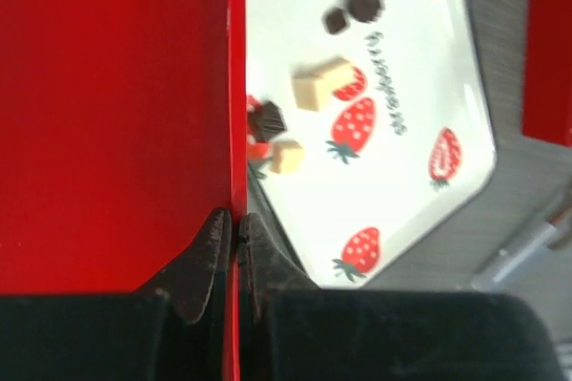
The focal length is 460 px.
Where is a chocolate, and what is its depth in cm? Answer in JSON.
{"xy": [266, 119], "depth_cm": 37.1}
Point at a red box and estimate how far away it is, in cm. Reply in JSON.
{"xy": [556, 122], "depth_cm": 49.6}
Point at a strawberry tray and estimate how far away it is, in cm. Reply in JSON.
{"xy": [395, 142], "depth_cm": 45.4}
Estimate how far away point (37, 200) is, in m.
0.151
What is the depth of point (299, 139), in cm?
40.4
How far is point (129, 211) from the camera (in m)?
0.150
